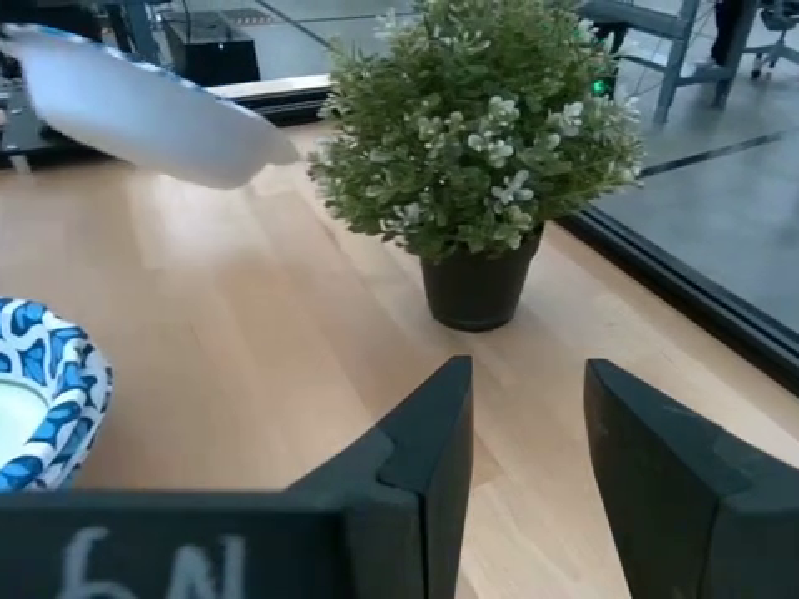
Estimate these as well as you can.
| the blue-and-white rimmed bowl near x=25, y=366 left-right relation to gripper | left |
| the potted plant up/down offset (gripper frame) (centimeters) | up: 4 |
| forward fingertip travel left to the blue-and-white rimmed bowl near x=25, y=366 (centimeters) | 15 |
| the potted plant approach depth from the fingertips (centimeters) | 14 |
